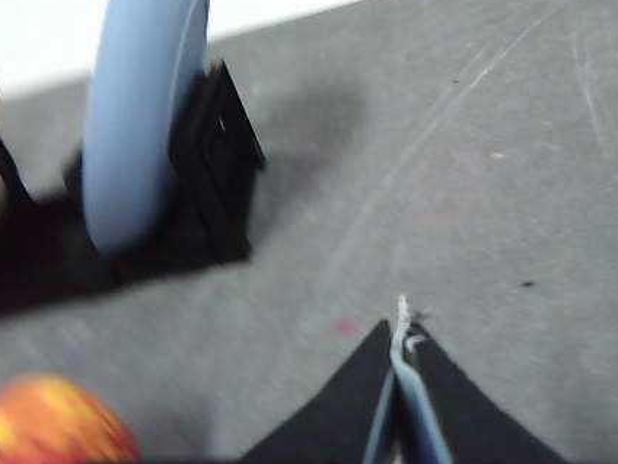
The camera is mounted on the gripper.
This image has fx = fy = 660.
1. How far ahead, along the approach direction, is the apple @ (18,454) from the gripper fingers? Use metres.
The apple @ (18,454) is 0.06 m ahead.
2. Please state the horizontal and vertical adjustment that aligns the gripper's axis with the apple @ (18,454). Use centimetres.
Go 12 cm to the left and 8 cm down.
